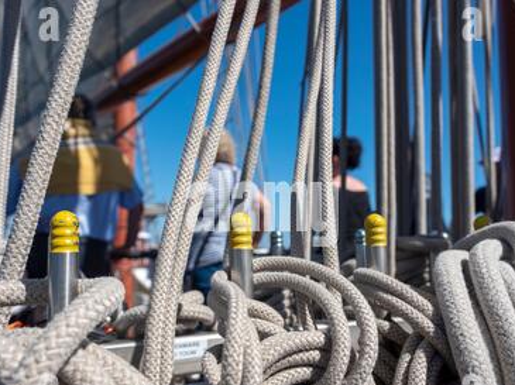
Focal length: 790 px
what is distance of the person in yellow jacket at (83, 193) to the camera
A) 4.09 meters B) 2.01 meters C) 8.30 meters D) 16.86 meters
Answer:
A
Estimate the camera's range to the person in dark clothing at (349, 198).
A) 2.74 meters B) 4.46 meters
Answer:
B
